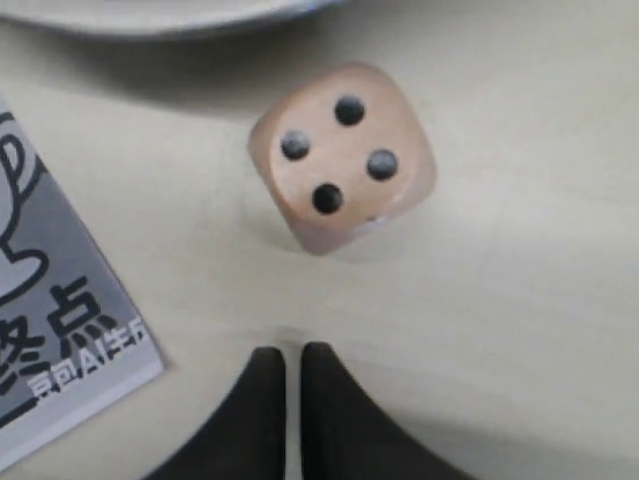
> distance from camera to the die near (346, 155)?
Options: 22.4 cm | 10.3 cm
10.3 cm
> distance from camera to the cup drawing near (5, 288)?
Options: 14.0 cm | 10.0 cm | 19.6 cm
14.0 cm
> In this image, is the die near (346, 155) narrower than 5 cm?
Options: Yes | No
Yes
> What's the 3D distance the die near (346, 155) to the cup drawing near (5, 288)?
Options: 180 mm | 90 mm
90 mm
